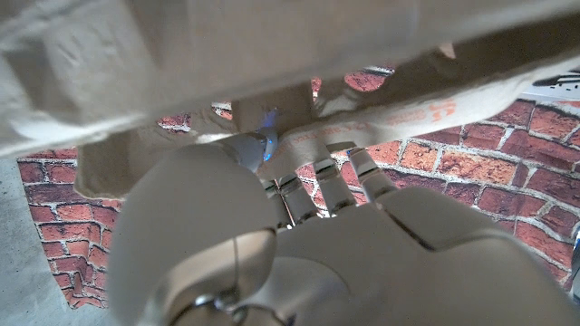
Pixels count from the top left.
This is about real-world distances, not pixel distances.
(1) What's the straight distance from point (308, 182) over to point (510, 218)? Reply in plain English.
Solution: Taking depth into account, point (308, 182) and point (510, 218) are 548 mm apart.
(2) What's the straight distance from point (62, 296) over to point (464, 142)? Reply in plain English.
Solution: Taking depth into account, point (62, 296) and point (464, 142) are 1564 mm apart.
(3) What's the straight distance from point (51, 288) over to point (346, 159)? Reply in plain English.
Solution: Taking depth into account, point (51, 288) and point (346, 159) are 1238 mm apart.
(4) Quick one: depth of point (346, 159)? Reply in plain English.
Solution: Relative to the camera, point (346, 159) sits at a depth of 533 mm.
(5) What's the camera depth reading for point (308, 182)? Reply in plain English.
Solution: In camera coordinates, point (308, 182) has a depth of 561 mm.
